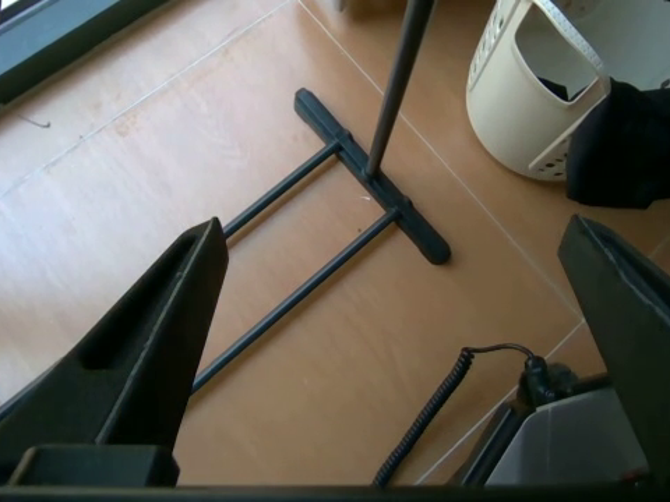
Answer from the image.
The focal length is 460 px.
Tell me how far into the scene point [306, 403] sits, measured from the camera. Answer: roughly 76.8 centimeters
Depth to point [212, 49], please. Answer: roughly 88.1 centimeters
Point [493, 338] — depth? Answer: roughly 78.8 centimeters
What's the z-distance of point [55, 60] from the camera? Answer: roughly 85.5 centimeters
